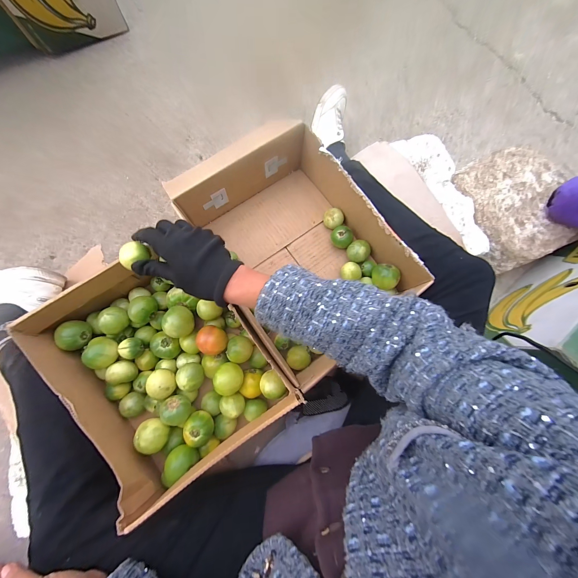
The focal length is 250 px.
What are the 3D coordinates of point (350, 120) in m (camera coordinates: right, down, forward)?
(0.166, -0.456, 0.670)

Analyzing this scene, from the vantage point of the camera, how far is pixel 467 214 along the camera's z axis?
0.56 m

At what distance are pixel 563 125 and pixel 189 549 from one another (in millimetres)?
1300

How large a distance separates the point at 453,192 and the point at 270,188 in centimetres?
42.2

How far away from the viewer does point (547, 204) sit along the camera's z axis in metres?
0.54

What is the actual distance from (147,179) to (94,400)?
0.49 meters

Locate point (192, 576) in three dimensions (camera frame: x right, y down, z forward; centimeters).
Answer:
(-12.3, 36.6, 31.5)

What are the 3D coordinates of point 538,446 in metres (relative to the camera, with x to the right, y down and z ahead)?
(0.157, 0.099, 0.156)

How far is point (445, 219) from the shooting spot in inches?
21.27

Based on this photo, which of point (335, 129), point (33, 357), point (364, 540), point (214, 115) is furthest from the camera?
point (214, 115)

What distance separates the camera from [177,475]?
35.4 centimetres

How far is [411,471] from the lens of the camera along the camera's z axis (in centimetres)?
19.3

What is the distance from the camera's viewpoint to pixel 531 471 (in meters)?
0.13

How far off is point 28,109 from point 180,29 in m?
0.44

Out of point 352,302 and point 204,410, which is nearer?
point 352,302

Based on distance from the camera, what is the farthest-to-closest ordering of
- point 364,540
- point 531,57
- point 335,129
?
1. point 531,57
2. point 335,129
3. point 364,540

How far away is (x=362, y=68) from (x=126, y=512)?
1.07 m

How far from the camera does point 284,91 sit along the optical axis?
67.6 cm

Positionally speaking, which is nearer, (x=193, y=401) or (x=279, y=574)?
(x=279, y=574)

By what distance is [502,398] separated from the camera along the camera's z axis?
0.594 ft

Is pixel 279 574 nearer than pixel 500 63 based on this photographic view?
Yes

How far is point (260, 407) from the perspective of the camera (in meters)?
0.41

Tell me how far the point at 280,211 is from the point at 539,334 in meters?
0.52
